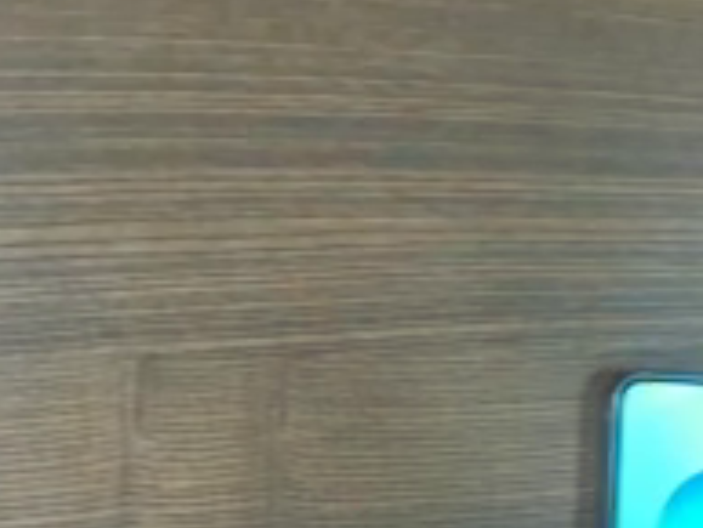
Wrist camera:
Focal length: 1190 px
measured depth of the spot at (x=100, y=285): 0.304 meters.
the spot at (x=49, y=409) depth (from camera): 0.299 meters.
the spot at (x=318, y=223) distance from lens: 0.319 meters.
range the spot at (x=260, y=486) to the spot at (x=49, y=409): 0.056 meters.
